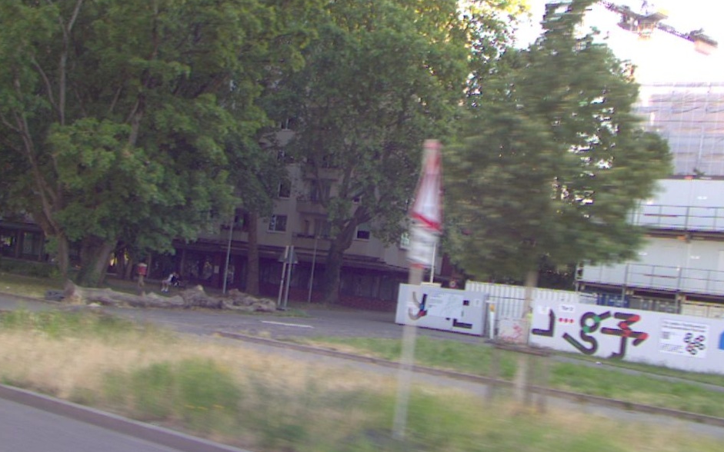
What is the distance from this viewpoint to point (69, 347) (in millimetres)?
10936

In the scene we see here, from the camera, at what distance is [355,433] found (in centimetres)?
775

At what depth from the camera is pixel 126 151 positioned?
23502mm

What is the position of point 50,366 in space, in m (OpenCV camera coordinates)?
(-3.85, 1.67, 9.14)

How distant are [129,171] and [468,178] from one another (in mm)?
14942

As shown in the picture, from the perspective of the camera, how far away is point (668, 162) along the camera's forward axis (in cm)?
1022

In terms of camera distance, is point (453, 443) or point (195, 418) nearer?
point (453, 443)

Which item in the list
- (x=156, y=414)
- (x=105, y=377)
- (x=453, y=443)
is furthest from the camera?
(x=105, y=377)

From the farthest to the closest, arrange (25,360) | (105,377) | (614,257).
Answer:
(614,257) → (25,360) → (105,377)

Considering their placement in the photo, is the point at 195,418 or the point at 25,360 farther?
the point at 25,360

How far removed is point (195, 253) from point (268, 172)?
34.0 meters

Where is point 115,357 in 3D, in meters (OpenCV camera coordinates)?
(-3.57, 1.82, 10.71)

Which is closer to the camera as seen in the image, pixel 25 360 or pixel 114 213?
pixel 25 360

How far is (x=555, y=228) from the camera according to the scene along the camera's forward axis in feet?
30.8

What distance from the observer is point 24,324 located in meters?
12.9

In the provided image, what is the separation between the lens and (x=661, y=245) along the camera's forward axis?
38.1m

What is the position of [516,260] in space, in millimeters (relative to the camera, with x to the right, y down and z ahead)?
(2192, 484, 10863)

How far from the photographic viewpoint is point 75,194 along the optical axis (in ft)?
90.1

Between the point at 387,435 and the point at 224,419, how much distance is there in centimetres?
172

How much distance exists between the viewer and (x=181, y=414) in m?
7.63

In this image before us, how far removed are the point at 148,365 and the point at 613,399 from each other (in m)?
8.54

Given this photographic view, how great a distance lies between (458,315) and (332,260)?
14.8 meters

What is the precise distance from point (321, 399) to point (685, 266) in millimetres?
32842
